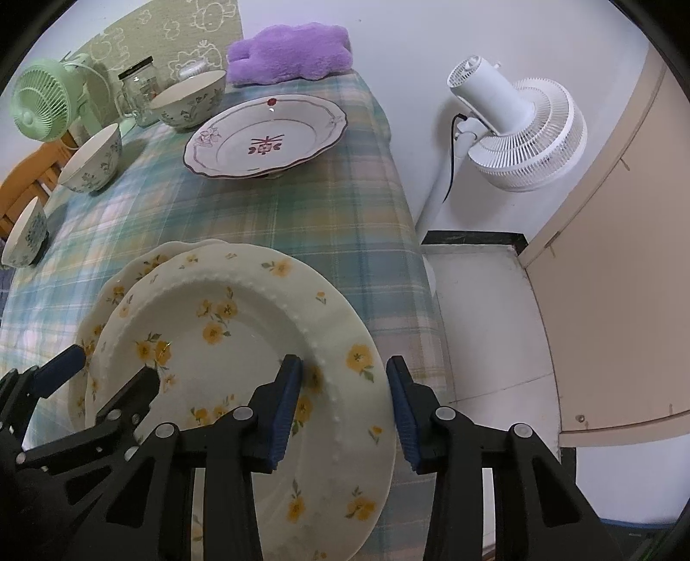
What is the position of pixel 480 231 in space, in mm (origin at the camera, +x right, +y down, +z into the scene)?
(583, -269, 993)

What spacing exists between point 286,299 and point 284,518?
0.10 metres

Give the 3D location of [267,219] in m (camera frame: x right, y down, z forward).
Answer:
(-0.063, -0.063, 0.212)

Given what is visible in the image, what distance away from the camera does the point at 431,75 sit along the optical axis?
1.361 ft

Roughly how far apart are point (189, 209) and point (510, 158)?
49.1 cm

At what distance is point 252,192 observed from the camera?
227 millimetres

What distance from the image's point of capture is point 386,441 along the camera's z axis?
0.09 m

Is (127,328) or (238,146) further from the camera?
(238,146)

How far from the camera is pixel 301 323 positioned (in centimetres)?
11.4

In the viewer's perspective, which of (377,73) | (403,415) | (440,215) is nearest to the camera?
(403,415)

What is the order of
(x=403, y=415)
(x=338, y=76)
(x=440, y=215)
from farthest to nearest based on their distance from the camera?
(x=440, y=215)
(x=338, y=76)
(x=403, y=415)

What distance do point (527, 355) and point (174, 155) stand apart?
4.020 feet

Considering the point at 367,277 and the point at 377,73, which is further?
the point at 377,73

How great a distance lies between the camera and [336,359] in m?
0.11

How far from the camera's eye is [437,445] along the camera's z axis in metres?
0.07

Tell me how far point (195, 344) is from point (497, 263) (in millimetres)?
1206

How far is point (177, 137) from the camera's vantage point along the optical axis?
29.0 centimetres

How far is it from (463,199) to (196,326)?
3.016 ft

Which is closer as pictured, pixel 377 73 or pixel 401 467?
pixel 401 467

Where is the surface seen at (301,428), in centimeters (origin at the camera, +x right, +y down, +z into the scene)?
(-1.9, 6.2, 11.2)

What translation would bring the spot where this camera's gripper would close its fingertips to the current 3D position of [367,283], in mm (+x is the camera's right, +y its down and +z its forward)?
(16, -45, 58)

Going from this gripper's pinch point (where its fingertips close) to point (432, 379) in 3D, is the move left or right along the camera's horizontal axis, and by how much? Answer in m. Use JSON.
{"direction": "right", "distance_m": 0.057}

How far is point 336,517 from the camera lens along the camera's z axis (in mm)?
76

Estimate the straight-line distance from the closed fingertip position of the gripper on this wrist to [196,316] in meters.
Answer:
0.09

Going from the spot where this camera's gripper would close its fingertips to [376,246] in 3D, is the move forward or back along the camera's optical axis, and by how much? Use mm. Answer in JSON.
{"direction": "forward", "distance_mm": 71}

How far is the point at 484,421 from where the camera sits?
779 millimetres

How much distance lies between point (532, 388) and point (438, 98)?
1048 mm
